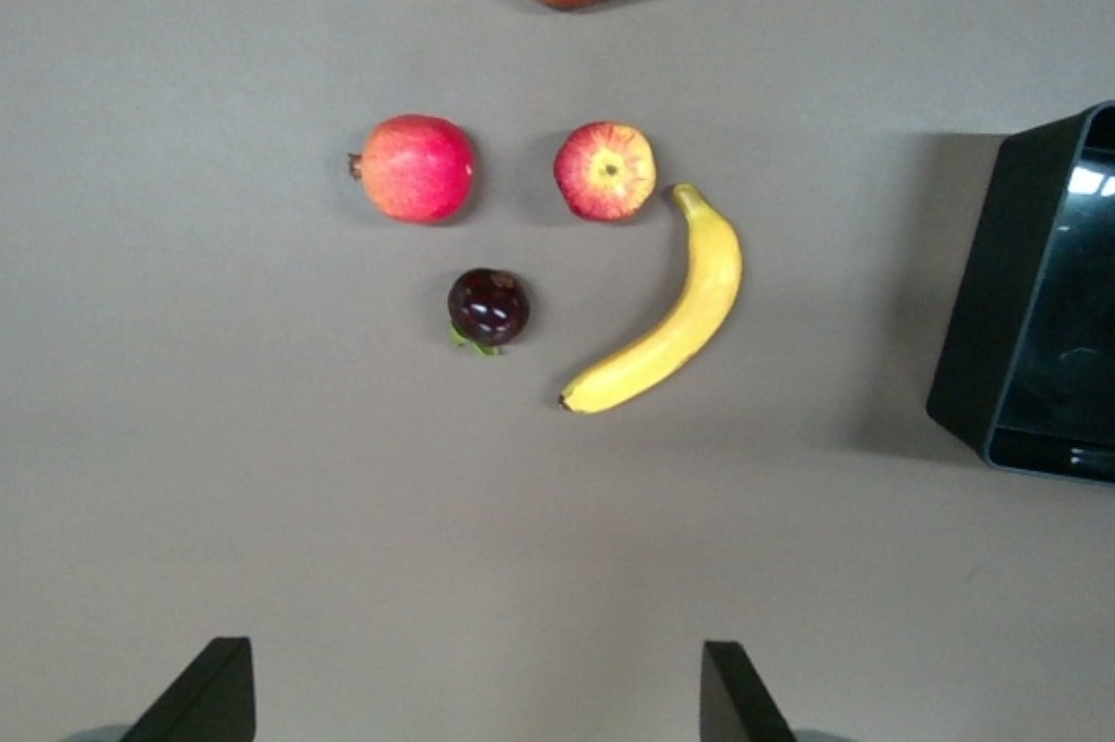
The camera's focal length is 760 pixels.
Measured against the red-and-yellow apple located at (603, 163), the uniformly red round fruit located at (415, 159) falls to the left in the image.
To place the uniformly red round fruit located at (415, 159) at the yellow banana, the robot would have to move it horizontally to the right in the image.
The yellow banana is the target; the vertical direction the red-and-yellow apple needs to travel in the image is down.
